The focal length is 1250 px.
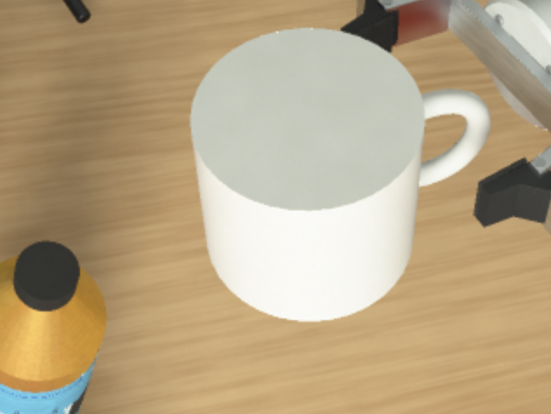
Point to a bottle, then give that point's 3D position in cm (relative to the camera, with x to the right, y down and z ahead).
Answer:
[32,348], at (-11.6, 6.8, 59.6)

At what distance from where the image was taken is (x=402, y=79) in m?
0.488

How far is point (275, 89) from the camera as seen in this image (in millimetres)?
487

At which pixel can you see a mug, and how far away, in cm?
(317, 169), 46.4 cm

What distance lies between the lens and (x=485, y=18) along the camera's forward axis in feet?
1.780

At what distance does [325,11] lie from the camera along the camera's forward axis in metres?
0.913

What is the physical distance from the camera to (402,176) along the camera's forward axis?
464 mm

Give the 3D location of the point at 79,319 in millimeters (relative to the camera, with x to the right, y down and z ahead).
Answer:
(-95, 54, 603)

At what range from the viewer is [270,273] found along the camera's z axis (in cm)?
49.5

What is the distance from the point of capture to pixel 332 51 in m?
0.497

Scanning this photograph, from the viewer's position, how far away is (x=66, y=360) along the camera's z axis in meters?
0.607

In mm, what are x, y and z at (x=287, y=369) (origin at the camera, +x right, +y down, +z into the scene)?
(7, 99, 775)
